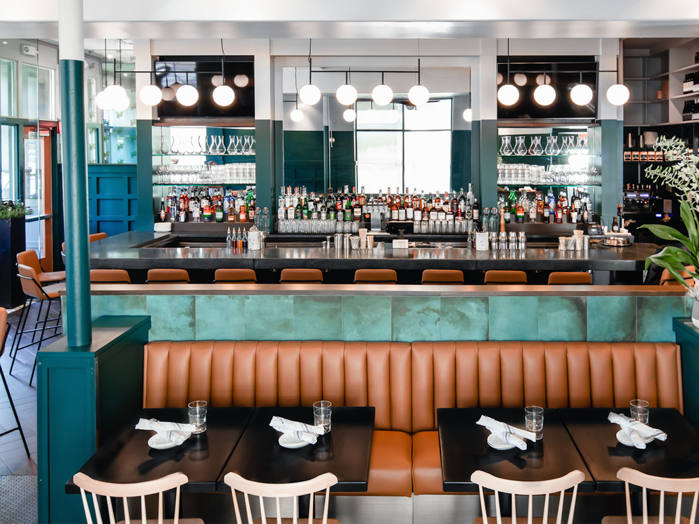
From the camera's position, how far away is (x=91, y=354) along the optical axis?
311 cm

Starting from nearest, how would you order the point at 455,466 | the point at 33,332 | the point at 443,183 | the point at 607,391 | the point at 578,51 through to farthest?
the point at 455,466 → the point at 607,391 → the point at 33,332 → the point at 578,51 → the point at 443,183

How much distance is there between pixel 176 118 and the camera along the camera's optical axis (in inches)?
335

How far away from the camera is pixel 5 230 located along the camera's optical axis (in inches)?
327

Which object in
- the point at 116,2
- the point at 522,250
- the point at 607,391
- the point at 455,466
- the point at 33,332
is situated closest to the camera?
the point at 455,466

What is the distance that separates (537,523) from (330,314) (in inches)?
65.5

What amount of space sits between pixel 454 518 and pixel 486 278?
231 centimetres

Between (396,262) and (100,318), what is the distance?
8.15ft

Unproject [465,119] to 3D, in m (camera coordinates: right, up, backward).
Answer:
(1.77, 2.16, -9.85)

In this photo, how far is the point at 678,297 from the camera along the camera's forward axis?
145 inches

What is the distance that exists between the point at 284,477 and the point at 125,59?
11.7 m

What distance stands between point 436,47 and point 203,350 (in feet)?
20.3

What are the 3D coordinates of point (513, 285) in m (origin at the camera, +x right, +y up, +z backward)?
(1.07, -0.15, -4.23)

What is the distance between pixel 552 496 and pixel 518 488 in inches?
41.2

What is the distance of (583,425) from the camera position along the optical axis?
285 cm

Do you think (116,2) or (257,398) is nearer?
(257,398)

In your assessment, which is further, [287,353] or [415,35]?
[415,35]

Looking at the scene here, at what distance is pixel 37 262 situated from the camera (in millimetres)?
6548

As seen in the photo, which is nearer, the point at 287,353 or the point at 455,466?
the point at 455,466

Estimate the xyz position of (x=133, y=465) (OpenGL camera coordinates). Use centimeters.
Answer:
(-83, -78, -252)

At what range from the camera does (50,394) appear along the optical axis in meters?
3.14

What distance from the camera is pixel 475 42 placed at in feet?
27.1

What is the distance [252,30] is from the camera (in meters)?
5.03
